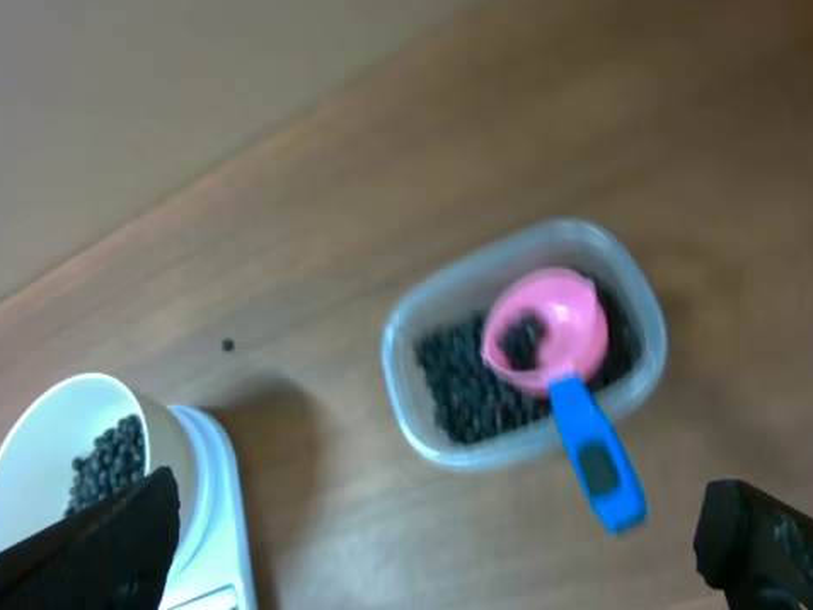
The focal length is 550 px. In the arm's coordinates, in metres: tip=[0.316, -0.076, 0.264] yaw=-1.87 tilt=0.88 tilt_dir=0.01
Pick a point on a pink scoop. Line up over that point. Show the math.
Pink scoop: at (553, 293)
Spot straight below the gripper: (607, 525)
Gap right in the picture ≈ -0.015 m
Gap up in the picture ≈ 0.138 m
Picture right, in the arm's axes = (cos(yaw), sin(yaw)) = (cos(-1.87), sin(-1.87)) = (-0.295, -0.956)
Picture up, in the arm's axes = (-sin(yaw), cos(yaw)) = (0.956, -0.295)
Move = gap right × picture right + gap up × picture up = -0.015 × (-0.295, -0.956) + 0.138 × (0.956, -0.295) = (0.136, -0.026) m
New position = tip + move = (0.316, -0.076) + (0.136, -0.026) = (0.452, -0.102) m
Distance to move = √(0.136² + (-0.026)²) = 0.138 m
Lined up to begin with (within 0.02 m)? 0.138 ≥ 0.02, so no
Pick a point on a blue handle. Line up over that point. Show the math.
Blue handle: at (611, 484)
Spot straight below the gripper: (607, 525)
Gap right in the picture ≈ 0.013 m
Gap up in the picture ≈ 0.016 m
Picture right, in the arm's axes = (cos(yaw), sin(yaw)) = (cos(-1.87), sin(-1.87)) = (-0.295, -0.956)
Picture up, in the arm's axes = (-sin(yaw), cos(yaw)) = (0.956, -0.295)
Move = gap right × picture right + gap up × picture up = 0.013 × (-0.295, -0.956) + 0.016 × (0.956, -0.295) = (0.011, -0.017) m
New position = tip + move = (0.316, -0.076) + (0.011, -0.017) = (0.327, -0.093) m
Distance to move = √(0.011² + (-0.017)²) = 0.02025 m
Lined up to begin with (within 0.02 m)? 0.02025 ≥ 0.02, so no
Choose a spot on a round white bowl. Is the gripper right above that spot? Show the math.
Round white bowl: at (87, 402)
Spot straight below the gripper: (607, 525)
Gap right in the picture ≈ -0.378 m
Gap up in the picture ≈ 0.088 m
Picture right, in the arm's axes = (cos(yaw), sin(yaw)) = (cos(-1.87), sin(-1.87)) = (-0.295, -0.956)
Picture up, in the arm's axes = (-sin(yaw), cos(yaw)) = (0.956, -0.295)
Move = gap right × picture right + gap up × picture up = -0.378 × (-0.295, -0.956) + 0.088 × (0.956, -0.295) = (0.196, 0.335) m
New position = tip + move = (0.316, -0.076) + (0.196, 0.335) = (0.512, 0.259) m
Distance to move = √(0.196² + 0.335²) = 0.388 m
Lined up (within 0.02 m)? 0.388 ≥ 0.02, so no
